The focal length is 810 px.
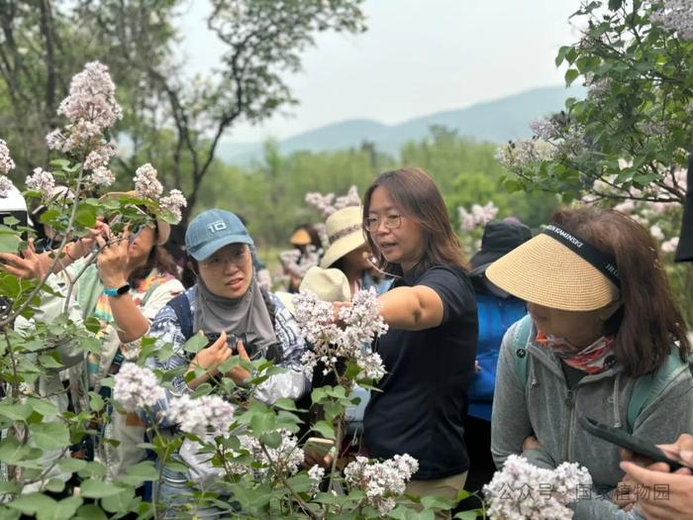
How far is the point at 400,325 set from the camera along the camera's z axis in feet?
7.91

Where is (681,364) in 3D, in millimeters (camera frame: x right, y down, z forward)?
(894, 277, 2150)

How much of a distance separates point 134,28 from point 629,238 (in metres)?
10.8

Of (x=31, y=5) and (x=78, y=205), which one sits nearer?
(x=78, y=205)

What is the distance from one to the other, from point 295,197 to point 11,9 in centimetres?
6125

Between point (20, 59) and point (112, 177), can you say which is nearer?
point (112, 177)

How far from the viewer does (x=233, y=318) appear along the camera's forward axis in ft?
10.2

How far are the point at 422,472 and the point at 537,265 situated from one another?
97cm

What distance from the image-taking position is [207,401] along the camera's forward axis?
154cm

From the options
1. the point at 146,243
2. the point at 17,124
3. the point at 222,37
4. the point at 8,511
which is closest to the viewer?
the point at 8,511

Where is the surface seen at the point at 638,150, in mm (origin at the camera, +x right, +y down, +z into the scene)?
(998, -376, 2762)

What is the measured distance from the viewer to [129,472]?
1703mm

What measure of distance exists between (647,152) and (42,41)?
33.1 ft

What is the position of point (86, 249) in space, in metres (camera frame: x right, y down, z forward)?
(-1.02, -0.04, 3.16)

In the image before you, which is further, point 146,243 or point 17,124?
point 17,124

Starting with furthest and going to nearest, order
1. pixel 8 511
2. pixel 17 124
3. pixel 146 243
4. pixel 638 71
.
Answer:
pixel 17 124, pixel 146 243, pixel 638 71, pixel 8 511

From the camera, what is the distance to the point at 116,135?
42.0 ft

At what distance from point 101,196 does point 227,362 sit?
3.20 ft

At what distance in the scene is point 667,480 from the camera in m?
1.76

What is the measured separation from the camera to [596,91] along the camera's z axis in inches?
109

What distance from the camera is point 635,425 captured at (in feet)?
6.94

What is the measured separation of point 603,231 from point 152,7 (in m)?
11.0

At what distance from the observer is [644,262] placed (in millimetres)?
2145
